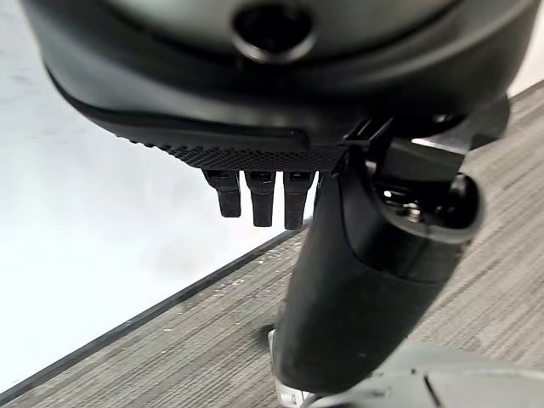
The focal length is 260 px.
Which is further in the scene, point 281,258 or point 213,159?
point 281,258

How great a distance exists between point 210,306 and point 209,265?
0.086 m

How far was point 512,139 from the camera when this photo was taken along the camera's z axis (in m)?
0.753

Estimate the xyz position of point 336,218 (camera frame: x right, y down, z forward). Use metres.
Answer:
(0.013, 0.001, 0.066)

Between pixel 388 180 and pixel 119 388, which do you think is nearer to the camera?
pixel 388 180

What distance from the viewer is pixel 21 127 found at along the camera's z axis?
229mm

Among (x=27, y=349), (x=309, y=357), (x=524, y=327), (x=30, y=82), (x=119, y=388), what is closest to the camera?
(x=309, y=357)

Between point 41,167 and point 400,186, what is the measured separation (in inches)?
13.35

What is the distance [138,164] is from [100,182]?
0.046 m

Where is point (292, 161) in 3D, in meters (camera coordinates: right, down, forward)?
(0.003, -0.016, 0.079)

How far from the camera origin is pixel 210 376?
502 mm

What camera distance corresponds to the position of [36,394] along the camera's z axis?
45.2 cm

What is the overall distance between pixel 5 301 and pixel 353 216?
0.492 metres

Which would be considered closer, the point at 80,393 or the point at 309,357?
the point at 309,357

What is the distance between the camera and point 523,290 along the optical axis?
0.622m

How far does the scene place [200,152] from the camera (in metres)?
0.073

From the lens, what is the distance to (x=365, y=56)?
4.2cm

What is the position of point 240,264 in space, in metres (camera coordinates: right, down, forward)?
(-0.096, 0.110, 0.561)

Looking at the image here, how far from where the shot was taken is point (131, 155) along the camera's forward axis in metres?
0.296

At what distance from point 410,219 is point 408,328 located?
1.31 inches

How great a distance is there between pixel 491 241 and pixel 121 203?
803 mm

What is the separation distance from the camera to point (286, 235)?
589 millimetres

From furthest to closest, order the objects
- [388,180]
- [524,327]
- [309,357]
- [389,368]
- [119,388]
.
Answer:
[524,327] > [119,388] > [389,368] > [309,357] > [388,180]
